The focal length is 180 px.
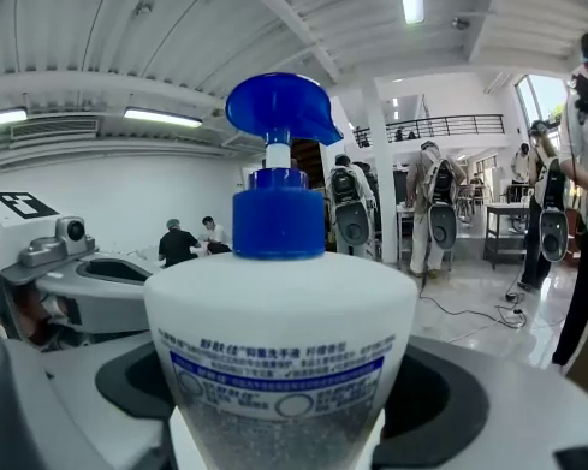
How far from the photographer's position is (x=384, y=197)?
7.535 ft

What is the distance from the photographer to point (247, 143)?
13.665 ft

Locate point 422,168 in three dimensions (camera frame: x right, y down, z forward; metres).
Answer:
(1.289, -0.675, 1.579)

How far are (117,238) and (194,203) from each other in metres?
1.769

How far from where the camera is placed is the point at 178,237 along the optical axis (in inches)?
94.33

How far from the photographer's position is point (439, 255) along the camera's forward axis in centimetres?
171.8

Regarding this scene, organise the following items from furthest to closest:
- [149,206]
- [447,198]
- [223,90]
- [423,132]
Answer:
1. [423,132]
2. [149,206]
3. [223,90]
4. [447,198]

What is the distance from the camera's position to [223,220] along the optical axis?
4.389 meters

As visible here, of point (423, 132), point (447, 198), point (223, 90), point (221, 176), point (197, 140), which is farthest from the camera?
point (423, 132)

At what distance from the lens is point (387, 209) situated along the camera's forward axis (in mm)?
2296

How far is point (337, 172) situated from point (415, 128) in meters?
7.944

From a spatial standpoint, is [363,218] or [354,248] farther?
[354,248]

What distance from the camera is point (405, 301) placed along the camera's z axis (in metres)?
0.058

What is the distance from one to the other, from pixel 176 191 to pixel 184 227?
2.626 ft

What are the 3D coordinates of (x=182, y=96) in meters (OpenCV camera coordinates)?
(-1.480, -1.908, 1.894)

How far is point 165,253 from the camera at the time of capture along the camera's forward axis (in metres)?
2.263

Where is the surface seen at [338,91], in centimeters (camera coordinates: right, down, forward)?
(67.8, -214.2, 232.1)

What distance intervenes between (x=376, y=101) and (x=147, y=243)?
14.812ft

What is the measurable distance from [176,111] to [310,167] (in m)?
2.963

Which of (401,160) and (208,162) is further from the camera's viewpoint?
(401,160)

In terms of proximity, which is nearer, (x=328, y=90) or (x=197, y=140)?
(x=328, y=90)

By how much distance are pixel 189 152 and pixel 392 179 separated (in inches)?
153.57

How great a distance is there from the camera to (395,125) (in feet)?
22.667
